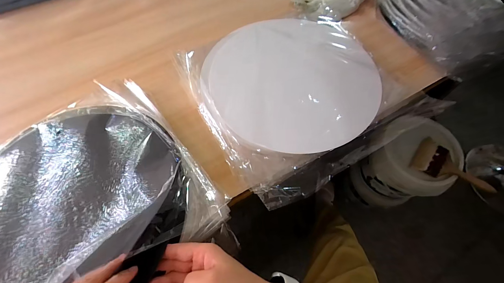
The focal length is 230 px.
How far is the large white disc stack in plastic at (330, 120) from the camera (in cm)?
42.4
